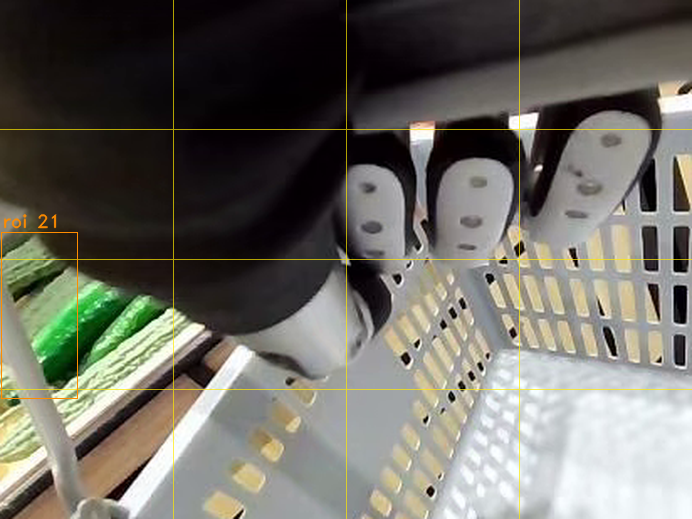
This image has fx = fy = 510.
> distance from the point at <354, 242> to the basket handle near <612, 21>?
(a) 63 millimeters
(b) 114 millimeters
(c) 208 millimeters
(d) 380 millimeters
a
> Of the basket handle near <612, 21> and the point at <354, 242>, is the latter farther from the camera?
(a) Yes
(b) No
a
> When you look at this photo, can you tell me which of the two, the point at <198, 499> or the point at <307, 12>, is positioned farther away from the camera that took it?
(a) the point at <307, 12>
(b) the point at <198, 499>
b
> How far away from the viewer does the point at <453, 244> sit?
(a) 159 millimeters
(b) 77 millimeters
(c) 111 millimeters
c
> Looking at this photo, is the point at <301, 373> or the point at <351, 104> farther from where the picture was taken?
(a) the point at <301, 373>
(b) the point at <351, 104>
a
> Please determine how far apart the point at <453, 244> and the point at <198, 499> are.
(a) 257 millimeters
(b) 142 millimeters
b
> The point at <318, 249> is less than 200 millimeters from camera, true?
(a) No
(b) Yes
b
